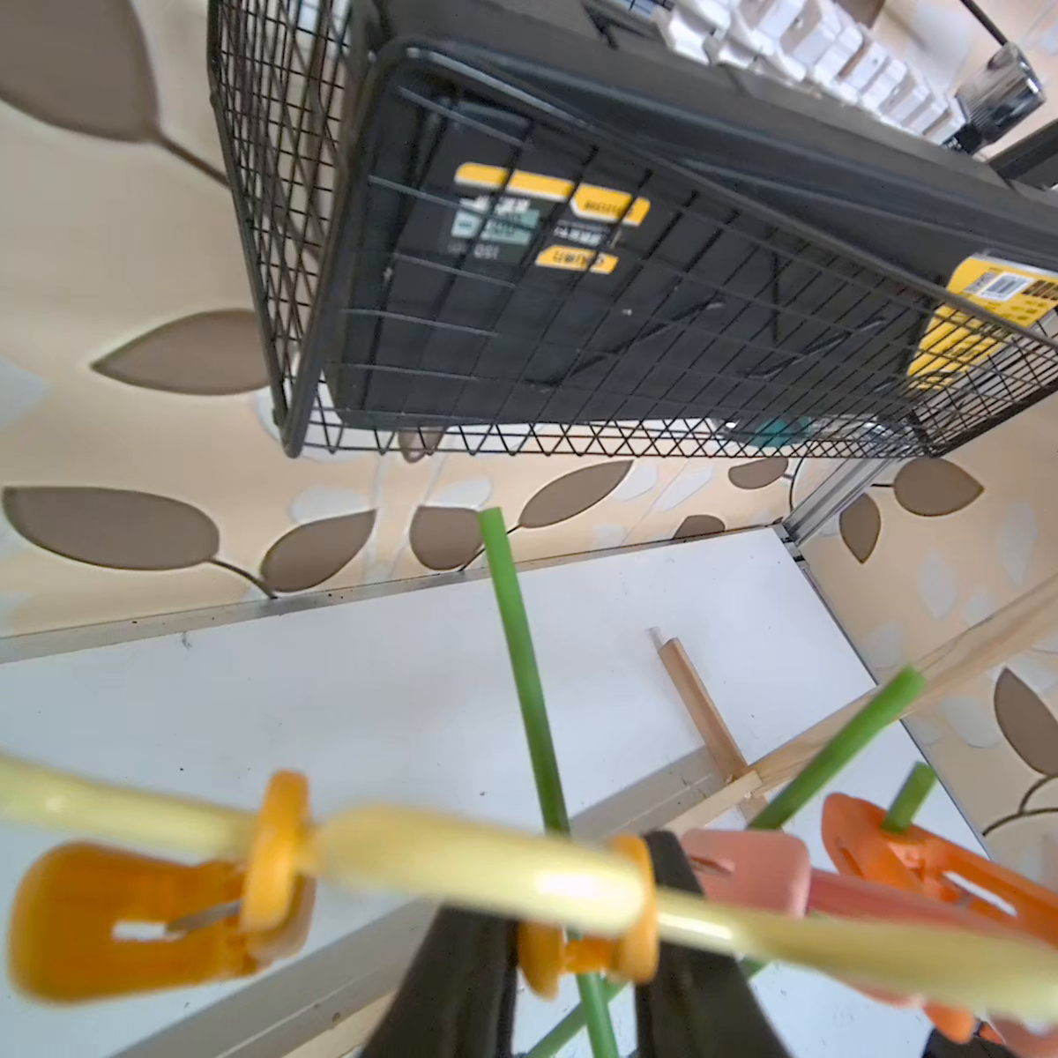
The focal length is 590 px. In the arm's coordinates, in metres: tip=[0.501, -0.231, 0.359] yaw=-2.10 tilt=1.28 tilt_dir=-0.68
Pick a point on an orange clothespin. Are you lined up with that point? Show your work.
Orange clothespin: at (222, 912)
Going straight down, the gripper lands at: (577, 861)
Offset right in the picture ≈ -0.049 m
Offset up in the picture ≈ -0.007 m
Picture right, in the arm's axes = (cos(yaw), sin(yaw)) = (cos(-2.10), sin(-2.10)) = (-0.505, -0.863)
Picture up, in the arm's axes = (-sin(yaw), cos(yaw)) = (0.863, -0.505)
Move = offset right · picture right + offset up · picture up = -0.049 · (-0.505, -0.863) + (-0.007) · (0.863, -0.505) = (0.019, 0.046) m
Goal = tip + move = (0.501, -0.231) + (0.019, 0.046) = (0.520, -0.185) m
Distance to move = √(0.019² + 0.046²) = 0.050 m
Lined up (within 0.02 m)? 0.050 ≥ 0.02, so no
